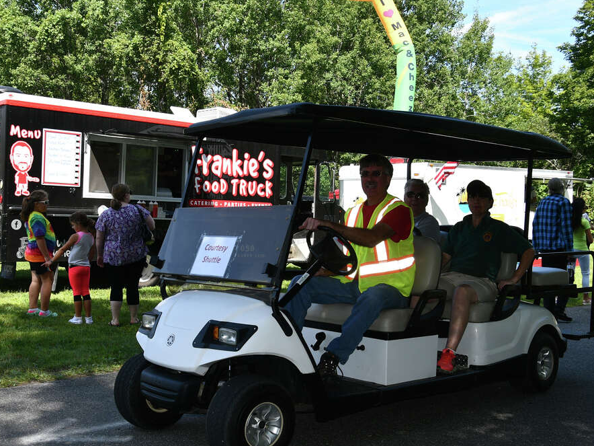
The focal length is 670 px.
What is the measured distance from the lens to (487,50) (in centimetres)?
3592

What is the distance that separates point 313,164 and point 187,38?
24.3 m

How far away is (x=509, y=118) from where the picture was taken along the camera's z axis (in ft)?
122

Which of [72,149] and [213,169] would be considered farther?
[72,149]

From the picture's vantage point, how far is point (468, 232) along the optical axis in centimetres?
575

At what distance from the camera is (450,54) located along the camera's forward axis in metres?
35.2

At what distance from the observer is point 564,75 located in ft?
118

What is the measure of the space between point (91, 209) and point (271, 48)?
20581mm

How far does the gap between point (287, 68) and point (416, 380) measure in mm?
27661

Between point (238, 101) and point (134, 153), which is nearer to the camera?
point (134, 153)

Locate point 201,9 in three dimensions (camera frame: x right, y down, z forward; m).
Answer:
(-4.33, -9.71, 30.49)

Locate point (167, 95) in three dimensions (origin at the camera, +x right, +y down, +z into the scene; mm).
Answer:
(-5664, -5576, 29464)

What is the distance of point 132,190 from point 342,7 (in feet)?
75.7

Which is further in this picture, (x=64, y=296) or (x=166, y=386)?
(x=64, y=296)

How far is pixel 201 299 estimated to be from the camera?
13.4 ft

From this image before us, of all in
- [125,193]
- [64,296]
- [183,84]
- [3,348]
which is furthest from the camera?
[183,84]

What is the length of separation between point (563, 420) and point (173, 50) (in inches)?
1017

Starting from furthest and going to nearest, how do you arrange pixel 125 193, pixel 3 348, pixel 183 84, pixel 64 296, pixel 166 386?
pixel 183 84 > pixel 64 296 > pixel 125 193 > pixel 3 348 > pixel 166 386

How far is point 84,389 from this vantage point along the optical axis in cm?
543

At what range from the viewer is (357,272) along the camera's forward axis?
4.70 metres

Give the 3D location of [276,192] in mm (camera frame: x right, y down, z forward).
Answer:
(-370, -551, 12142)

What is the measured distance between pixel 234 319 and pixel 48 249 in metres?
5.32

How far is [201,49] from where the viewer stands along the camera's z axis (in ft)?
101
